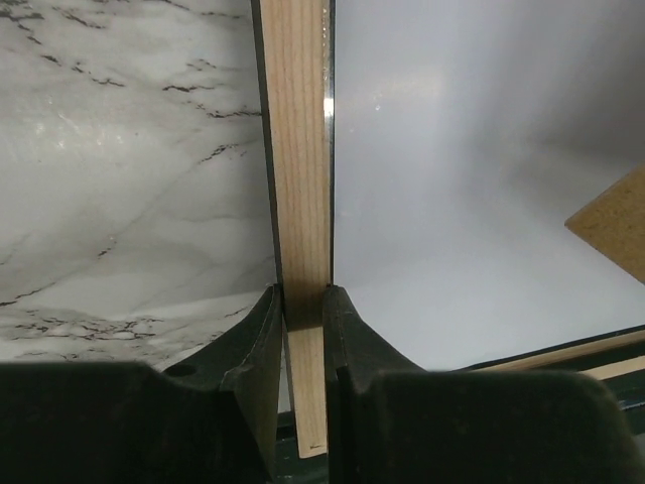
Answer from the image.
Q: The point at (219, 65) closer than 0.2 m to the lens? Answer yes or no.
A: Yes
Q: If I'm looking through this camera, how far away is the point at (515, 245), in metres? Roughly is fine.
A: 0.18
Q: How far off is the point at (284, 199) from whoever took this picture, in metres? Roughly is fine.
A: 0.12
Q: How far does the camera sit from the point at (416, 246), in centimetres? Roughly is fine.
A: 17
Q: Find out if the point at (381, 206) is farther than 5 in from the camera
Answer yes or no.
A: Yes
